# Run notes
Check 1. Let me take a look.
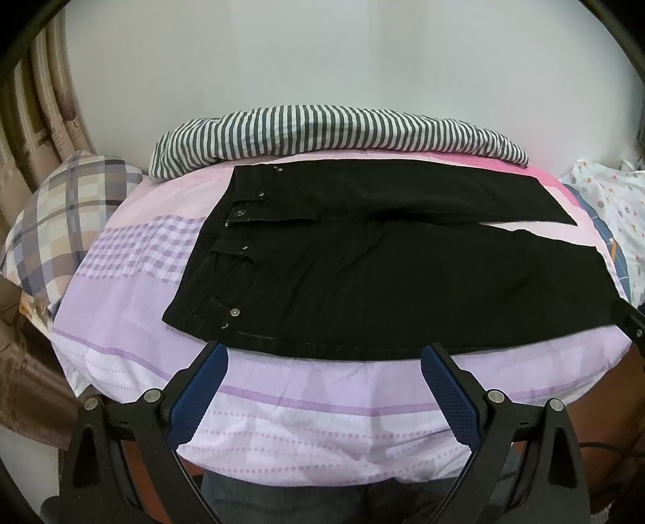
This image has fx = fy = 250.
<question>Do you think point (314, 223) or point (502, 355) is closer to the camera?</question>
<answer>point (502, 355)</answer>
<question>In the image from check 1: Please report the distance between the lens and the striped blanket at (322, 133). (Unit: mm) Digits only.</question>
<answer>448</answer>
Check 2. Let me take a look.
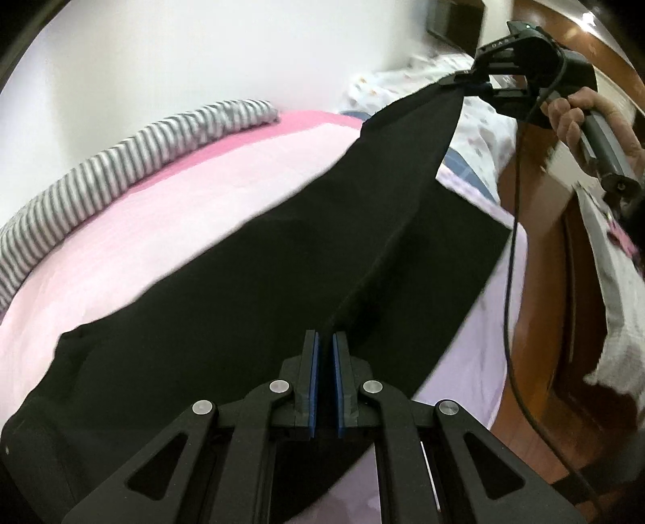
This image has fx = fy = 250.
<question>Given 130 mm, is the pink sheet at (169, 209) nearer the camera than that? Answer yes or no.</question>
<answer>No.</answer>
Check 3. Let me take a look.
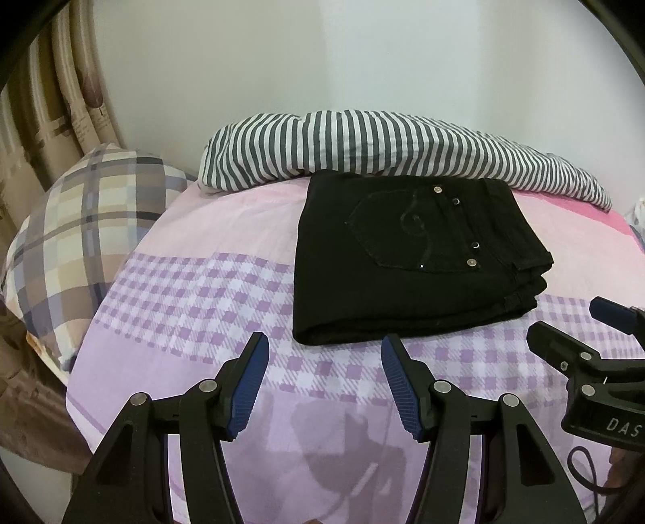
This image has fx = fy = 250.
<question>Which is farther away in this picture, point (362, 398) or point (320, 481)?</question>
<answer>point (362, 398)</answer>
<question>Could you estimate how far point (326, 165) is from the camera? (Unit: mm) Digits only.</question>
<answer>348</answer>
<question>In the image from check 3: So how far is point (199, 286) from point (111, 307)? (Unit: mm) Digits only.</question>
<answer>148</answer>
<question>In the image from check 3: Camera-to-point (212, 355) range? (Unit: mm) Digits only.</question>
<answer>199</answer>
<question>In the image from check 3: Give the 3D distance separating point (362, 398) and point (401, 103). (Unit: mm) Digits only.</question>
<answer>529</answer>
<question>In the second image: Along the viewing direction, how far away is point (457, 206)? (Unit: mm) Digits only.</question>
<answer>313</answer>
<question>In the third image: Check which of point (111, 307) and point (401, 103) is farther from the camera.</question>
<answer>point (401, 103)</answer>
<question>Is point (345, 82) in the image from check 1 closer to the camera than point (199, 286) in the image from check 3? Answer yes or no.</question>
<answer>No.</answer>
